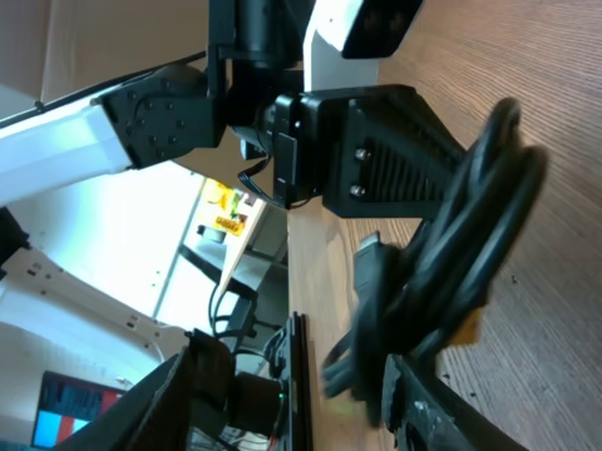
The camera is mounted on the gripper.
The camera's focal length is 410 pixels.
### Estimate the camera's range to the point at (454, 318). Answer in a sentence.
The z-distance from the camera to the point at (454, 318) is 0.137 meters.

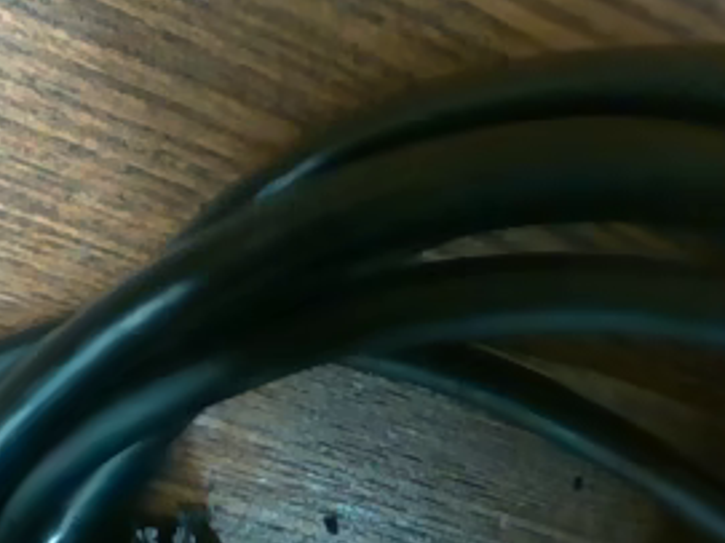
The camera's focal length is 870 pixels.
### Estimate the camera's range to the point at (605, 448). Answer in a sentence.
The z-distance from the camera to the point at (605, 448) is 0.095 meters.

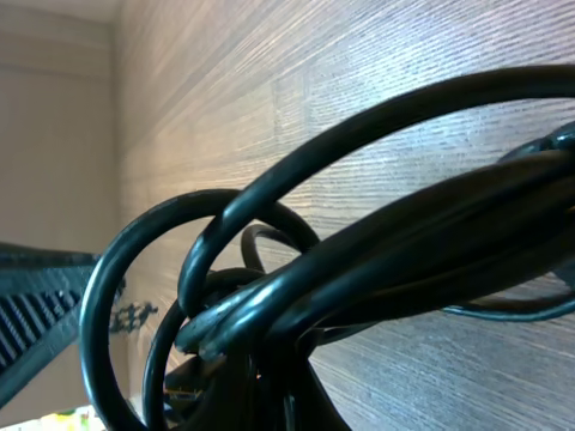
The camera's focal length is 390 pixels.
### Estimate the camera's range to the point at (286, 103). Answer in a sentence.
The z-distance from the camera to the point at (286, 103) is 0.258 meters.

